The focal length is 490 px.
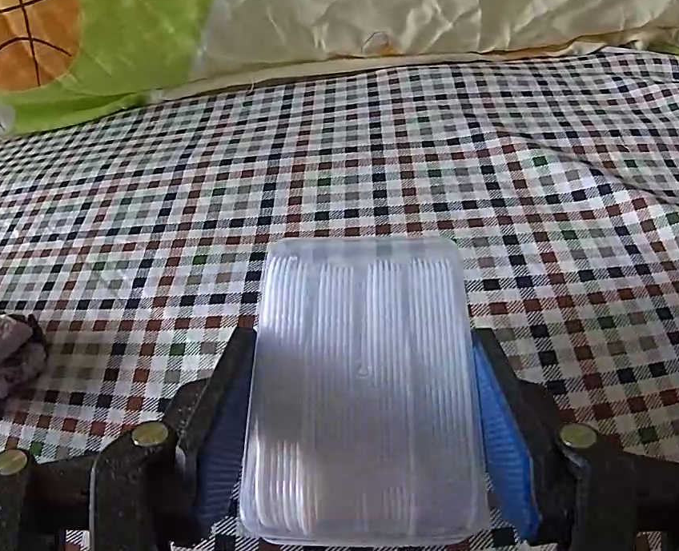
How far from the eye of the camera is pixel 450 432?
0.10 m

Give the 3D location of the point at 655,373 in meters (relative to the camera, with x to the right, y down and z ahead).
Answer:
(0.112, 0.039, 0.148)

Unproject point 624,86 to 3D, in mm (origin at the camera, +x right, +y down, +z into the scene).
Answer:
(187, -119, 265)

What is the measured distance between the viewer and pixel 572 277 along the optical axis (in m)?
0.18

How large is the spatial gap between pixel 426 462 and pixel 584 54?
32.0 cm

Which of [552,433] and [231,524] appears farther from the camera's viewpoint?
[231,524]

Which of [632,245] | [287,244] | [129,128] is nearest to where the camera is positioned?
[287,244]

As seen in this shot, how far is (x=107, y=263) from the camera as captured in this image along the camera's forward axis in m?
0.22

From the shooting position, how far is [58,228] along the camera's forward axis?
9.76 inches

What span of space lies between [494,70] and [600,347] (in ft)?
0.69

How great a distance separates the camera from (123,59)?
0.916 feet

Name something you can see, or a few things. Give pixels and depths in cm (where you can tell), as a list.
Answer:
- checked cloth (636, 222): 19.6 cm
- clear ribbed plastic box (361, 390)

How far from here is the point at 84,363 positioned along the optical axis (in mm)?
184

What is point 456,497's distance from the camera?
94 millimetres

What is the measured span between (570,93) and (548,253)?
142 mm

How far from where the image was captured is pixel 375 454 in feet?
0.33

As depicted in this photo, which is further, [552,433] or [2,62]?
[2,62]

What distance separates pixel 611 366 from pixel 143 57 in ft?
1.02
